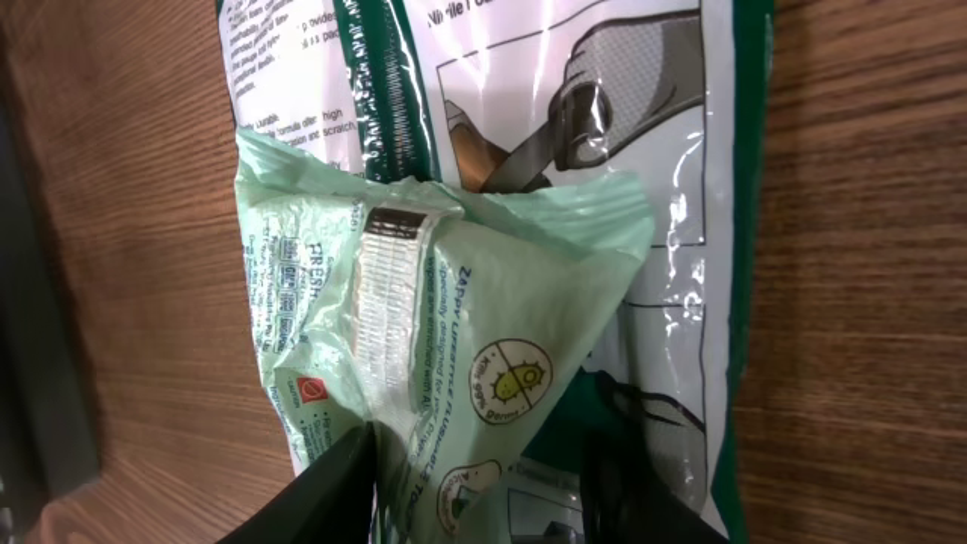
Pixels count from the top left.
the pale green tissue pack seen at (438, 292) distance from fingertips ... 1.6 inches.
